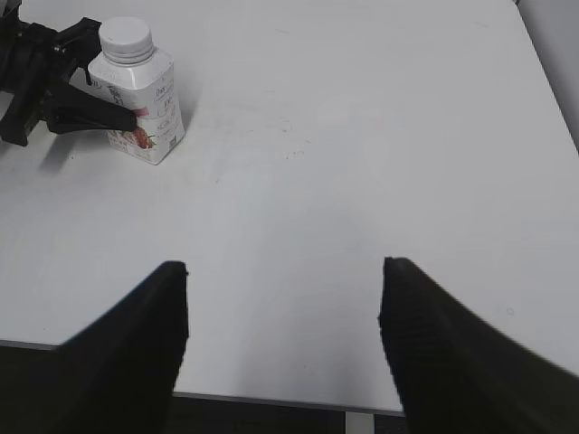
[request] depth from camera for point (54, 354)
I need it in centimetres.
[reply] Roughly 7.5 cm.
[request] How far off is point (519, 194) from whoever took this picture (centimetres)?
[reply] Around 45.3 cm.
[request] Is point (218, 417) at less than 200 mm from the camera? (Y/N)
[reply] N
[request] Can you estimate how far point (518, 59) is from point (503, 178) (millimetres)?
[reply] I'd say 217 mm.
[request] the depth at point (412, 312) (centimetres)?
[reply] It's roughly 9.8 cm from the lens.
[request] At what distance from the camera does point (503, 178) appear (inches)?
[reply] Somewhere near 18.3 in.
